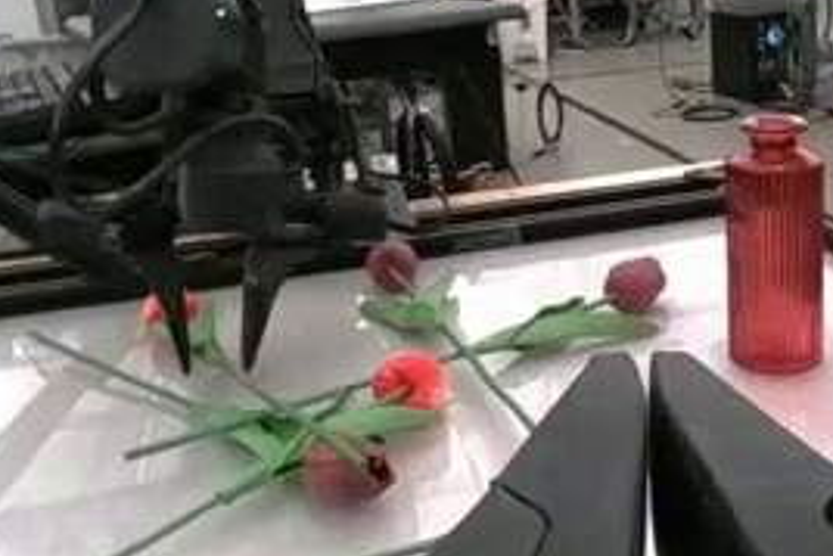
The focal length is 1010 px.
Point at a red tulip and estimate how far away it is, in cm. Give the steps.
Position in the image: (343, 486)
Edge pixels: (303, 472), (393, 472)
Size in the image = 393 - 303 = 90 px
Physical size ≈ 4.0 cm
Distance from the camera = focal length * physical size / size in the image = 1010 * 4.0 / 90 = 44.9 cm
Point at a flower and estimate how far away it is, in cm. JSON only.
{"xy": [635, 284], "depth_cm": 62.4}
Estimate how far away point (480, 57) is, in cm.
124.0
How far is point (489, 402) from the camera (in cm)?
52.6
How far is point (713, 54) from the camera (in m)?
5.501
